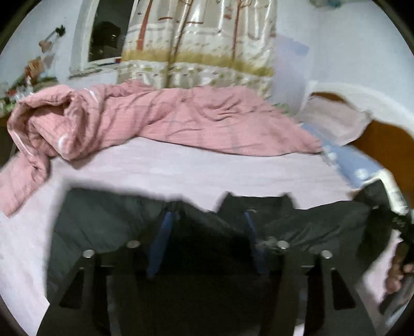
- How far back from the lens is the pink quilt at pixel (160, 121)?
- That's 55 cm.
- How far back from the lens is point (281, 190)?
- That's 40 cm.
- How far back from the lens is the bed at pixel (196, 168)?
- That's 44 cm.
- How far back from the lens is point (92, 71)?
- That's 87 cm.
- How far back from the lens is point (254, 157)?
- That's 52 cm.
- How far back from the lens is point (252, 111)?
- That's 71 cm.
